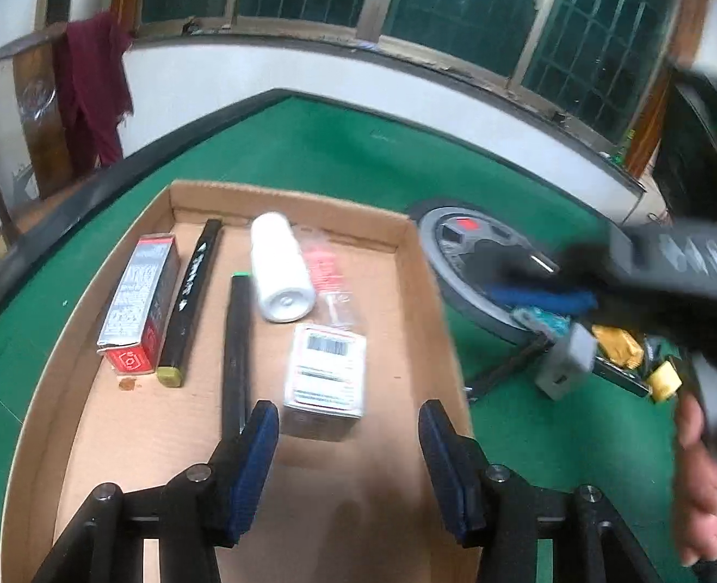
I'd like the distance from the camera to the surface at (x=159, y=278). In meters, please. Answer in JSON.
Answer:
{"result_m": 0.163}
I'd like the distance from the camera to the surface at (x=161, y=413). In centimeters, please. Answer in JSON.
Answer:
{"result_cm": 13.8}
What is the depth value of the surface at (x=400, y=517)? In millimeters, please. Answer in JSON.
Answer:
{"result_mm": 134}
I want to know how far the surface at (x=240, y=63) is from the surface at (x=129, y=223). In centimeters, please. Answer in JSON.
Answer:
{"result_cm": 130.3}
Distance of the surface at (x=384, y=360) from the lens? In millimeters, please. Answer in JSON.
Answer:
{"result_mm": 198}
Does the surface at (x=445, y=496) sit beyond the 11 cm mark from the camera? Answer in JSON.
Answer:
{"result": false}
